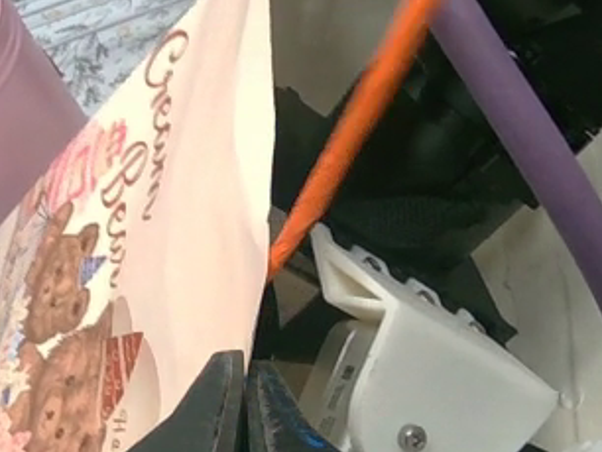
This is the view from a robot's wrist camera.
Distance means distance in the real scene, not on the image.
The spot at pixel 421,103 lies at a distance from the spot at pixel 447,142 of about 0.012m.
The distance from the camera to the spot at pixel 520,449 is 0.166m.
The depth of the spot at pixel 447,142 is 0.205m.
